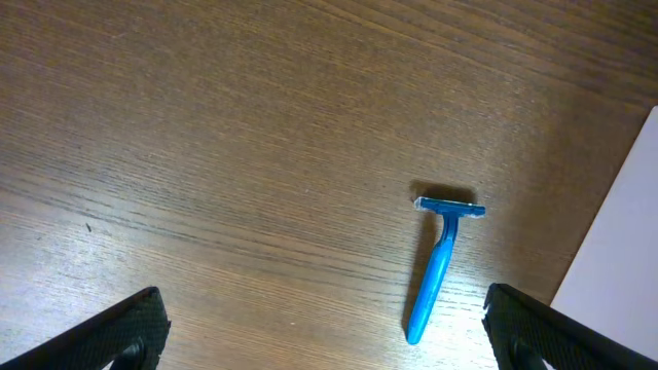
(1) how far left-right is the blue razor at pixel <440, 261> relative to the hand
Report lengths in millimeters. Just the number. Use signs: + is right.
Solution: 71
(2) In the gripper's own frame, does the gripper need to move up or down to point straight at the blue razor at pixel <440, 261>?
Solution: down
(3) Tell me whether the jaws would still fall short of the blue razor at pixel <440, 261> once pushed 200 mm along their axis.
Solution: no
